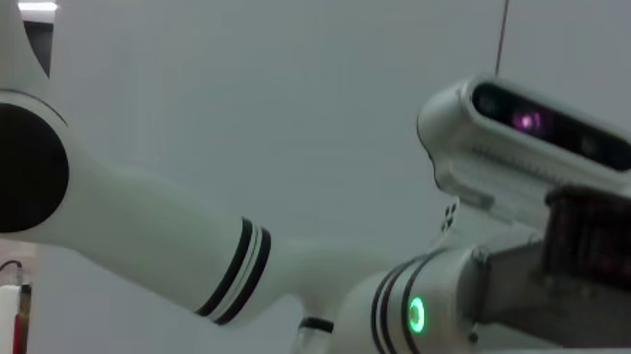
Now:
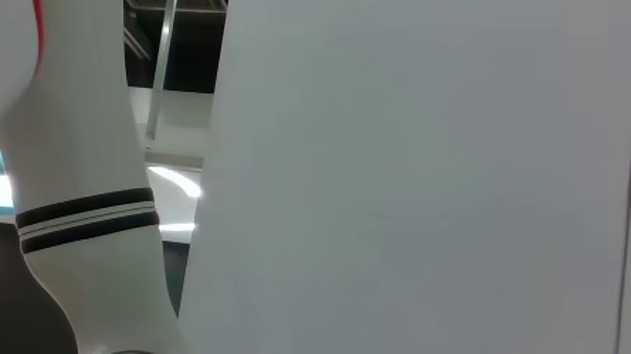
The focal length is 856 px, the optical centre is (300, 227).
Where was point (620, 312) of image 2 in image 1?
[497, 71]
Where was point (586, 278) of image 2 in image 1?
[467, 37]
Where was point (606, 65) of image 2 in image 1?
out of view
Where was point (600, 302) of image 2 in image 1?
[479, 62]
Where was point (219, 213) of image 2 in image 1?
out of view
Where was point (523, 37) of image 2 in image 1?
out of view
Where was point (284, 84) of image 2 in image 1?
out of view
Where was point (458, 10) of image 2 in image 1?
out of view
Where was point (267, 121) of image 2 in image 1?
out of view
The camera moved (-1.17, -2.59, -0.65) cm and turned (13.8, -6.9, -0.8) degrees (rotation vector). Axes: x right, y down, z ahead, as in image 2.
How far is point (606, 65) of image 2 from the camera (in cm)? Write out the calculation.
Same point in image 1: out of view, so can't triangulate
Depth: about 78.3 cm
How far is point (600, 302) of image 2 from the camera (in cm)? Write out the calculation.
Same point in image 1: (479, 62)
Lens distortion: small
Corrected for the turn = (479, 62) rotated by (-13.8, 6.9, 0.8) degrees = (587, 272)
Disparity in y = 272 - 302 = -30 px
Pixels from centre = 272 - 227 = 45 px
Depth = (focal length * move down - pixels from centre * move ahead) / disparity = (856 * (-2.59) - 45 * (-0.65)) / (-30) = (-2217.04 - (-29.25)) / (-30) = -2187.79 / (-30) = 72.9 cm
